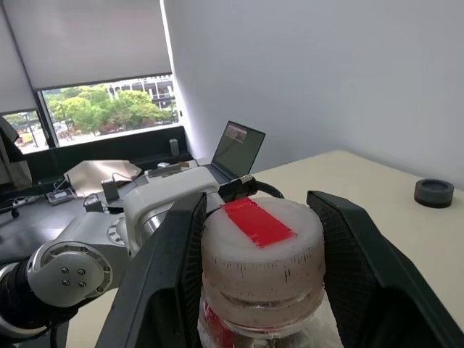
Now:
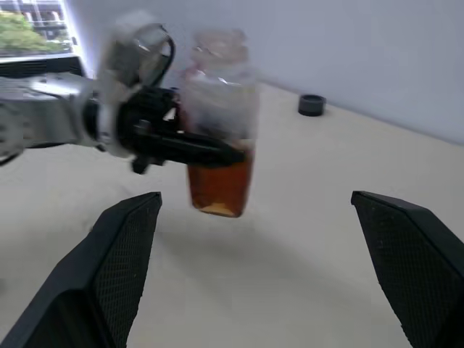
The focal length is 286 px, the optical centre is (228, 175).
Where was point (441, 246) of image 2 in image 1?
on the gripper
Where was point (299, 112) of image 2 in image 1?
[418, 201]
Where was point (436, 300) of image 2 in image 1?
on the gripper
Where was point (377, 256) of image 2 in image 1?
on the gripper
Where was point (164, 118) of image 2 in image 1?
hidden
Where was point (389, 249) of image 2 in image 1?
on the gripper
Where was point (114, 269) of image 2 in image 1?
on the gripper
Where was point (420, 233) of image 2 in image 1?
on the gripper
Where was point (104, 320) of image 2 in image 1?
on the gripper
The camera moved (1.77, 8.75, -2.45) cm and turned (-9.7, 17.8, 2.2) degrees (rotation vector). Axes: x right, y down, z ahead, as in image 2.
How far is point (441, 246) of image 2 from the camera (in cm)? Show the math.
Same point in image 1: it moves with the camera, so can't triangulate
Estimated depth ~ 6.5 cm
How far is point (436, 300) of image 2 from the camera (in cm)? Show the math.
Same point in image 1: it moves with the camera, so can't triangulate
Estimated depth ~ 6.3 cm
